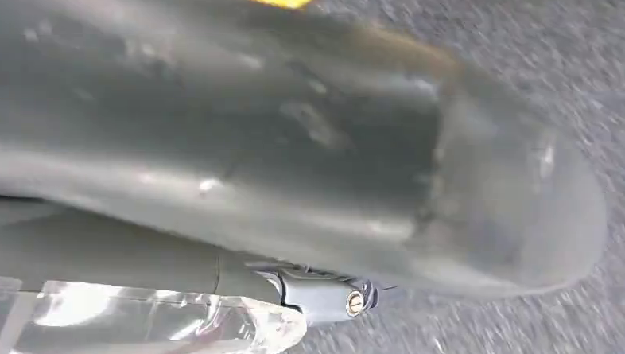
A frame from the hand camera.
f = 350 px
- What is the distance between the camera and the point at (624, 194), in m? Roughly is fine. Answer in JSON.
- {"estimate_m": 0.68}
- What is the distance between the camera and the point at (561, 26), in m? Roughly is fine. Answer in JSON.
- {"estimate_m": 0.62}
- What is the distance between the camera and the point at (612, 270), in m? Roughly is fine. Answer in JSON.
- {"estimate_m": 0.72}
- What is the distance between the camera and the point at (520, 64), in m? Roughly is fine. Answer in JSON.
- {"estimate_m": 0.64}
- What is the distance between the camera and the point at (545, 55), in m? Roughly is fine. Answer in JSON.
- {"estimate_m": 0.63}
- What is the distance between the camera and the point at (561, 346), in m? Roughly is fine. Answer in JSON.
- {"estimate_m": 0.76}
